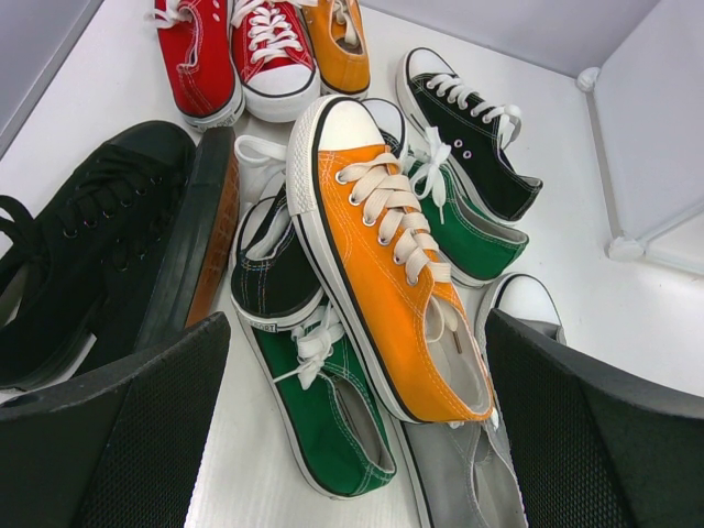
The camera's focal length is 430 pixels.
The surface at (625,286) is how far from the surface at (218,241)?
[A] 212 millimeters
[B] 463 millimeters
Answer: [B]
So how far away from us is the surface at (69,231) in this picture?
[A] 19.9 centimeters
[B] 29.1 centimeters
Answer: [B]
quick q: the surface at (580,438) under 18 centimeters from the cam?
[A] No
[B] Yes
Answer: [B]
